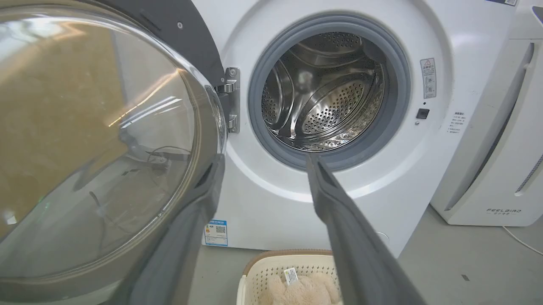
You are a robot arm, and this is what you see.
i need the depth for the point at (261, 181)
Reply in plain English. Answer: Close to 52.5 centimetres.
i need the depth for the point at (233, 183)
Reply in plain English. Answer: Close to 52.1 centimetres.
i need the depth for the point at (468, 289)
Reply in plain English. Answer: Close to 56.4 centimetres.
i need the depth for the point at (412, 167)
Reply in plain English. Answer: Close to 47.4 centimetres.
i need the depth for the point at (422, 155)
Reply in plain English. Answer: Close to 45.9 centimetres.
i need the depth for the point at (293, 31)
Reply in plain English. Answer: Close to 38.4 centimetres.
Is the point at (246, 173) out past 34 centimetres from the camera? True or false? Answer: True.
